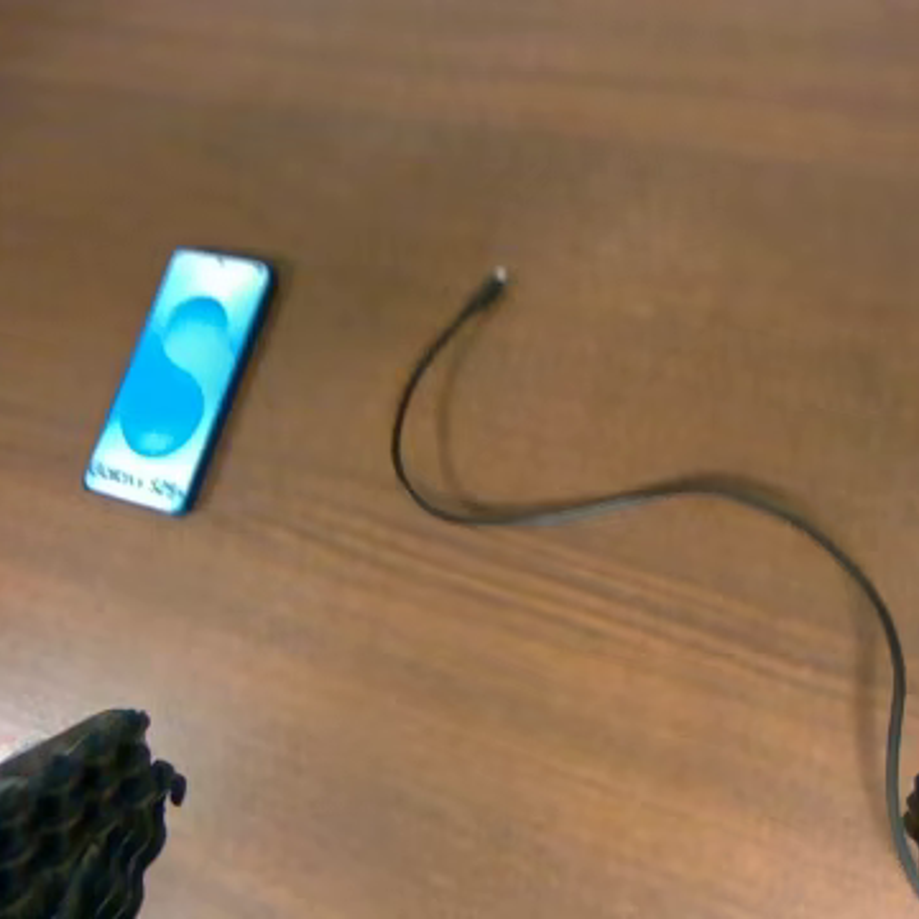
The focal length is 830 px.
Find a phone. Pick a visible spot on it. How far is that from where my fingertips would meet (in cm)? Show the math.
Where the fingertips would meet: at (550, 761), depth: about 9.5 cm
Phone: at (169, 407), depth: about 48.7 cm
Forward = object depth - fingertip depth = 48.7 - 9.5 = 39.2 cm
Right of the fingertips: about -22.5 cm
Down from the fingertips: about -6.4 cm
Straight-line distance = sqrt(forward^2 + right^2 + down^2) = sqrt(39.2^2 + (-22.5)^2 + (-6.4)^2) = 45.6 cm
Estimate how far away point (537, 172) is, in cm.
48.8
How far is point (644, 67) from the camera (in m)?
0.492
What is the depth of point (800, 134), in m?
0.459
